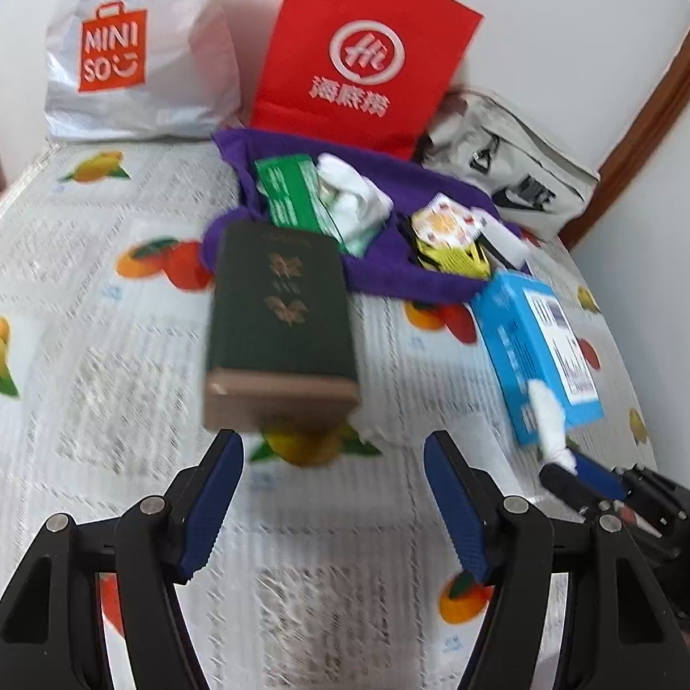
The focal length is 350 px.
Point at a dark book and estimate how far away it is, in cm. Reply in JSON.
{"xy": [281, 353], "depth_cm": 16.7}
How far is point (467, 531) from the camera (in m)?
0.07
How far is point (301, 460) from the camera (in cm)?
20.4
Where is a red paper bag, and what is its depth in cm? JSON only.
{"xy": [366, 49], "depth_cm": 29.2}
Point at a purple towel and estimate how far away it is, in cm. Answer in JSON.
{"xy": [384, 271], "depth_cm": 26.9}
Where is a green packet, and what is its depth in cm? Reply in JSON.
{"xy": [287, 179], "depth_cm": 29.6}
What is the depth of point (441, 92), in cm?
34.0
